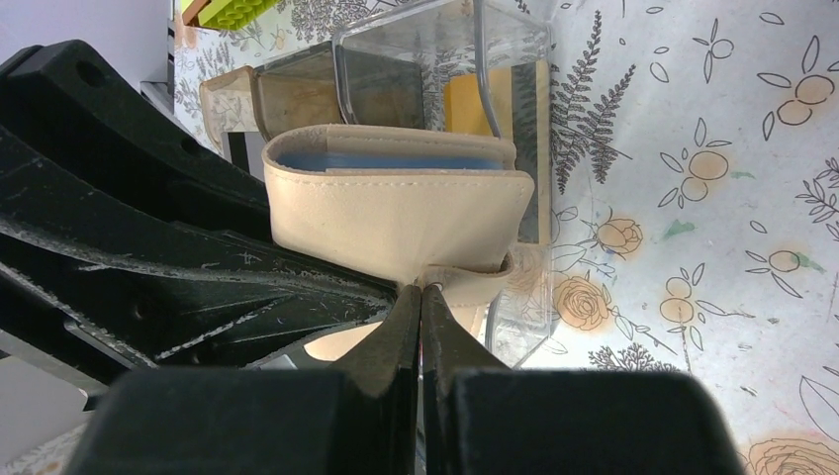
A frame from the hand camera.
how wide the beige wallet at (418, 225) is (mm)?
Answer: Around 50 millimeters, I'd say.
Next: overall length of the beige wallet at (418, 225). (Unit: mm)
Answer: Best guess, 76 millimeters.
